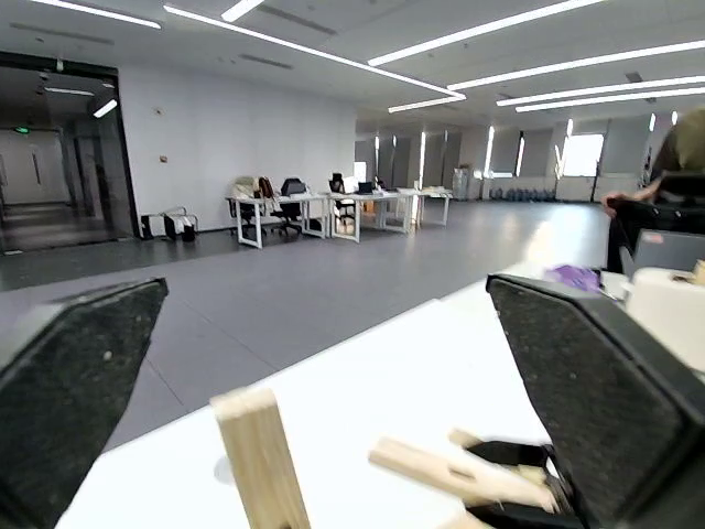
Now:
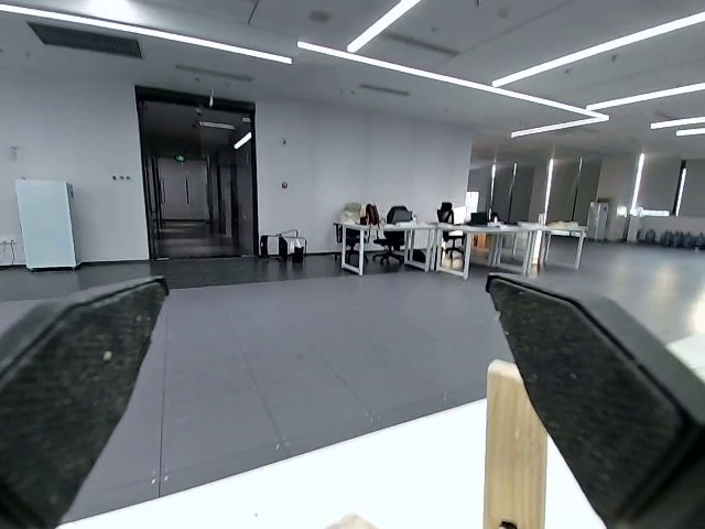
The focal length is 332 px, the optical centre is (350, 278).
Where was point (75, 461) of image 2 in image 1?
on the gripper
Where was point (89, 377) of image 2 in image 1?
on the gripper
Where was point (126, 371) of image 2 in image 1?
on the gripper
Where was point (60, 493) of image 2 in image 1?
on the gripper
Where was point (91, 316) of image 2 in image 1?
on the gripper
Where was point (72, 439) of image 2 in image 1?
on the gripper
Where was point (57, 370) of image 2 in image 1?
on the gripper
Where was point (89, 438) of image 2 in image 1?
on the gripper
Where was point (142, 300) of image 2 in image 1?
on the gripper
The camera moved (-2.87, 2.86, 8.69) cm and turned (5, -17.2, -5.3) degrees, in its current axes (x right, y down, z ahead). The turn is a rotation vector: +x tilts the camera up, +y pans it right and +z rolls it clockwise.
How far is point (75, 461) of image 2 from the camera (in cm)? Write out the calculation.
Same point in image 1: it moves with the camera, so can't triangulate
Estimated depth ≈ 6.2 cm
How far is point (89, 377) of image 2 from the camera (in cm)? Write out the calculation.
Same point in image 1: it moves with the camera, so can't triangulate
Estimated depth ≈ 6.8 cm
